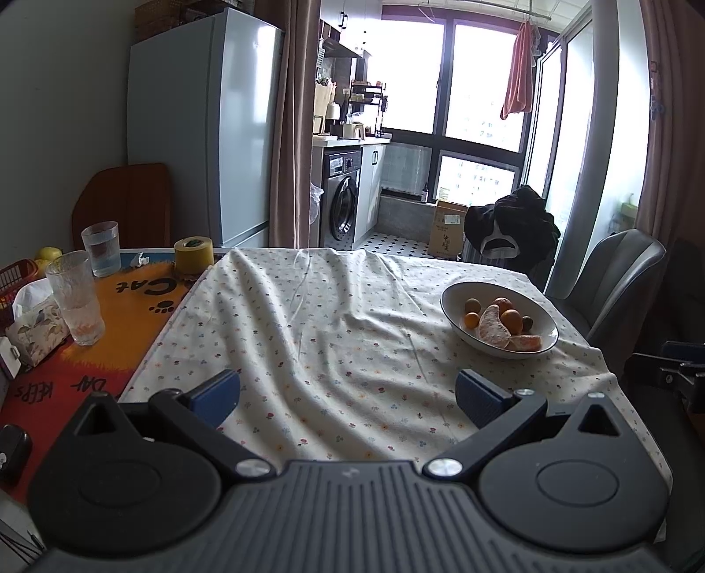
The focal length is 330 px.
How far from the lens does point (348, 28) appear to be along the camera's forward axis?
1697mm

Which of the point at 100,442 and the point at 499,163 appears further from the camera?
the point at 499,163

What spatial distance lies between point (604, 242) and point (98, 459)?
154.4 cm

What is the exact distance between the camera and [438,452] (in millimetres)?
298

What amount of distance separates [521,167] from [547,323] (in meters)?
2.538

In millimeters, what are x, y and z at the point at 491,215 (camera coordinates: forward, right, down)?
(1337, 632, -348)

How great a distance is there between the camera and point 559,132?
1.558m

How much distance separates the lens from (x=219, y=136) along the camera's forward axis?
913mm

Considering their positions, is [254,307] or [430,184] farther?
[430,184]

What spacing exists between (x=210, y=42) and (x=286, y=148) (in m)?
0.570

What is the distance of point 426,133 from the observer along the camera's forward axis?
8.622ft

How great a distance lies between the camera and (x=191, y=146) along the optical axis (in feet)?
3.114

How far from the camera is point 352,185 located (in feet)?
7.022

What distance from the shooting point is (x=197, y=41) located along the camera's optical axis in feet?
2.495

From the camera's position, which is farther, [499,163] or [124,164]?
[499,163]

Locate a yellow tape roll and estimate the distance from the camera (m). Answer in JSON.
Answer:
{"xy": [193, 254], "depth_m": 0.568}

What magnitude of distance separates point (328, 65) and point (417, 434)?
3.054 metres

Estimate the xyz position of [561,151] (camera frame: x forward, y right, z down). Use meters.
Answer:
(1.557, 1.296, -0.871)

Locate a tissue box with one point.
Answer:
(38,324)
